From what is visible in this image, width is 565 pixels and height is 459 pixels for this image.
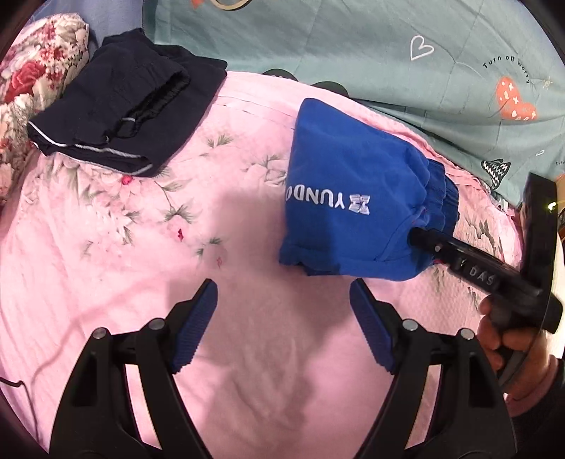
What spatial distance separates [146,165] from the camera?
0.564ft

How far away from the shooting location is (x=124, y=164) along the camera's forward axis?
6.55 inches

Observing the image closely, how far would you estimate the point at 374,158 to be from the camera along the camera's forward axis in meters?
0.21

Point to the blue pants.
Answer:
(353, 197)

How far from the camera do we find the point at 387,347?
64mm

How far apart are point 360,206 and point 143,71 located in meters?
0.28

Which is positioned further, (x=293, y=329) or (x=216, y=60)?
(x=216, y=60)

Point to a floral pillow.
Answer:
(31,81)

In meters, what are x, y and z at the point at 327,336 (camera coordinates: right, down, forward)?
(0.037, 0.092, 0.160)

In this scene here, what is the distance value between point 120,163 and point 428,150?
1.507 ft

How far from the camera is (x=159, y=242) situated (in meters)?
0.16

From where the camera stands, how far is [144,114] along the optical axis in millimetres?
182

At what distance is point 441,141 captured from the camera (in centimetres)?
33.3

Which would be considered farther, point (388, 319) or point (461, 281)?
point (461, 281)

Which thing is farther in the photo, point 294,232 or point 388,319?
point 294,232

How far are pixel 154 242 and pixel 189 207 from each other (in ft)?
0.14

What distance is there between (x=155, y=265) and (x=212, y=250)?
0.162ft

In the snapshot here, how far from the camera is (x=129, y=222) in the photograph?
6.17 inches

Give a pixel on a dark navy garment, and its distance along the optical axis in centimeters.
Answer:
(127, 116), 16.5 centimeters

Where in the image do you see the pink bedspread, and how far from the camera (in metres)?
(176, 247), 0.162 metres

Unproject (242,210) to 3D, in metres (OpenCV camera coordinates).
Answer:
(-0.036, -0.013, 0.193)
